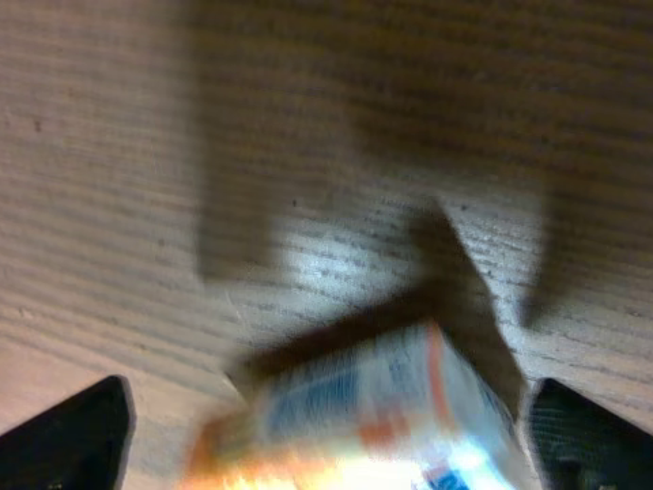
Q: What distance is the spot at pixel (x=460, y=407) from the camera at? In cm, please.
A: About 9.6 centimetres.
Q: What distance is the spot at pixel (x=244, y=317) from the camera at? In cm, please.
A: About 12.3 centimetres.
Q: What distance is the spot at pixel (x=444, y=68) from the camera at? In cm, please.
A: About 8.7 centimetres.
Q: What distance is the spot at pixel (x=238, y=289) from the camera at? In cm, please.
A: About 11.9 centimetres.
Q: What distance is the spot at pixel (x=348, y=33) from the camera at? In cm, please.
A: About 8.8 centimetres.
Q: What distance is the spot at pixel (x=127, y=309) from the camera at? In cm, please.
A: About 13.0 centimetres.
